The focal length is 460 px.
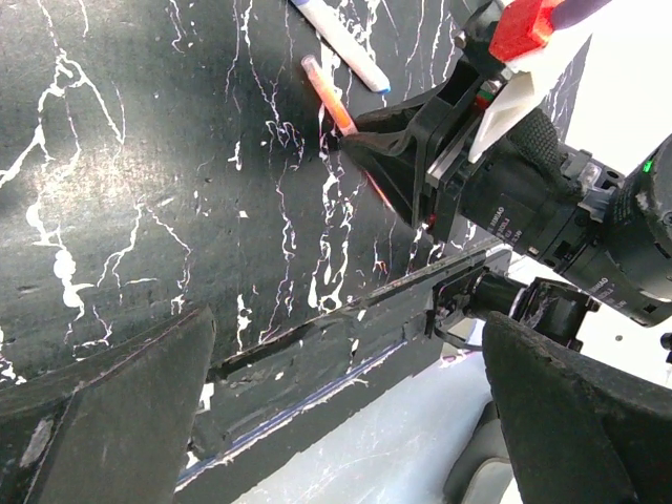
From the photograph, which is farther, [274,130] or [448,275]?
[448,275]

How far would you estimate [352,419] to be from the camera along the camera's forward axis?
45.0 centimetres

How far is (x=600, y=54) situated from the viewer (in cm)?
64.8

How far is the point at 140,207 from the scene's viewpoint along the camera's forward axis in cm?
22.1

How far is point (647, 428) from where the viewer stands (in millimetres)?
62

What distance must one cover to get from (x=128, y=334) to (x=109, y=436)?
6.47 inches

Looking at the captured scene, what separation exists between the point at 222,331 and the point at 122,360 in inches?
7.62

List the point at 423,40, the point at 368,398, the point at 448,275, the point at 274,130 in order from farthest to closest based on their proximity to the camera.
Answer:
the point at 448,275 → the point at 368,398 → the point at 423,40 → the point at 274,130

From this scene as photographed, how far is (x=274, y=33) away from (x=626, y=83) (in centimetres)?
61.0

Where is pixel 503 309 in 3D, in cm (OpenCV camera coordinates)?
(19.7, 6.7, 52.5)

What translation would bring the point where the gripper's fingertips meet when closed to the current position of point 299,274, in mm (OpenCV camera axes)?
(-28, -4, 174)

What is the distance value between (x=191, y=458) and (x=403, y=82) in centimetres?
30.7

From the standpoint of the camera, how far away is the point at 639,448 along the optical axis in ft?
0.209

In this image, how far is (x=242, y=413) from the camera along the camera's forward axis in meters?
0.328

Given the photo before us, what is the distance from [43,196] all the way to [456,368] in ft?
1.840

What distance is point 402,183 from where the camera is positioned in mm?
263

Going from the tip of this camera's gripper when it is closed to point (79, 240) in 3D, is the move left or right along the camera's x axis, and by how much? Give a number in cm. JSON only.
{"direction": "left", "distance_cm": 11.8}

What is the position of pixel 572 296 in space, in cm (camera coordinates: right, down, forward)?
(25.1, 4.7, 46.9)

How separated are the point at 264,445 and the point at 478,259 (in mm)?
335

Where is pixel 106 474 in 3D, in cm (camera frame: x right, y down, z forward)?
(-4.3, 4.2, 8.6)

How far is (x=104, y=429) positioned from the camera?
85mm

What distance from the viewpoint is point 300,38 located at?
0.852ft

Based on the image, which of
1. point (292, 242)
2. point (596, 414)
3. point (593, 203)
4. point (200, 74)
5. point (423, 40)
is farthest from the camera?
point (423, 40)

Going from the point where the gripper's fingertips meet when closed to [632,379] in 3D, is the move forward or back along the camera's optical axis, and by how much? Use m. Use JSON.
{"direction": "back", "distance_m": 0.065}

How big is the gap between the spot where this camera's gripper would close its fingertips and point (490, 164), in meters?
0.117

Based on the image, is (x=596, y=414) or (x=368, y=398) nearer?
(x=596, y=414)
